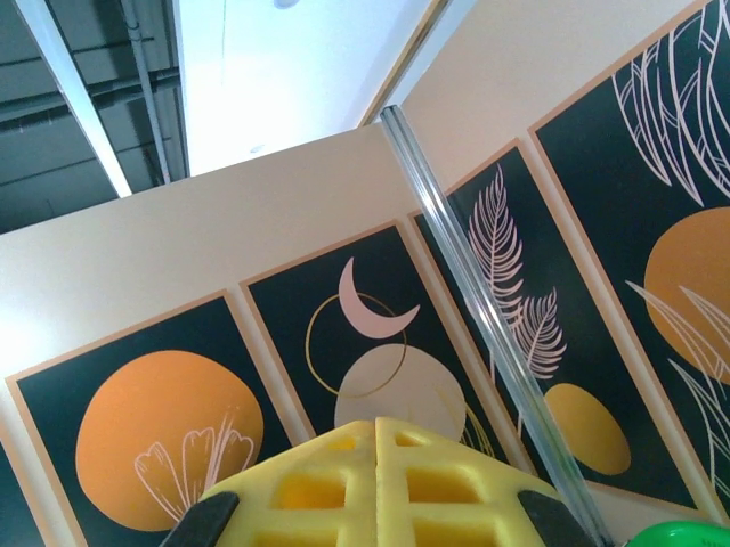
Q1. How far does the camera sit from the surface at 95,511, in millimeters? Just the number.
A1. 635

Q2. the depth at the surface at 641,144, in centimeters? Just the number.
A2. 52.8

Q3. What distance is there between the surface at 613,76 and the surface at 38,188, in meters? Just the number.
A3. 4.037

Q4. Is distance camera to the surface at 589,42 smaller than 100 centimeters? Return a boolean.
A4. True

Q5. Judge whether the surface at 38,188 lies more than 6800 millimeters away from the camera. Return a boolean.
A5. False

